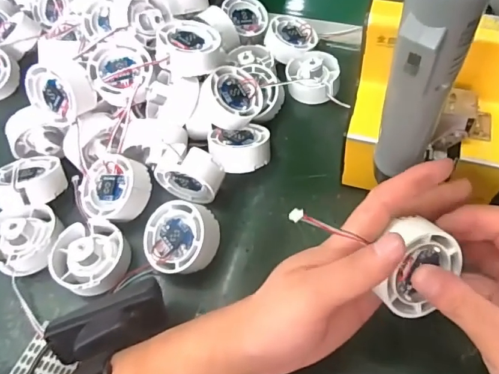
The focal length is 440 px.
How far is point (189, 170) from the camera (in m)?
0.36
